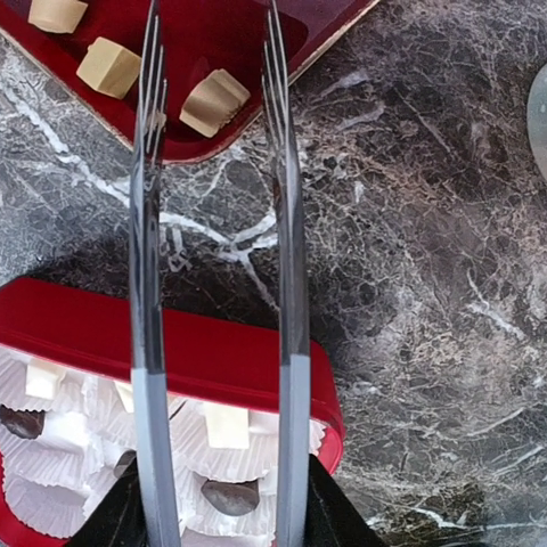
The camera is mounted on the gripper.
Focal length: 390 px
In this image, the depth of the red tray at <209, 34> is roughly 14.3 centimetres.
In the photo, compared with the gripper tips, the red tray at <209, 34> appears higher.
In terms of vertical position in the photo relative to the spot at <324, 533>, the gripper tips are further up.
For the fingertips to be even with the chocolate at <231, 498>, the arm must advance 6.1 centimetres.
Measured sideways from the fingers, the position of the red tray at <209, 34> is 0.7 centimetres to the left.
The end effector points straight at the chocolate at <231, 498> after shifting 0.4 centimetres to the right and 11.3 centimetres down.
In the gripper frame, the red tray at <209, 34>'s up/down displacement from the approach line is 11.6 centimetres up.
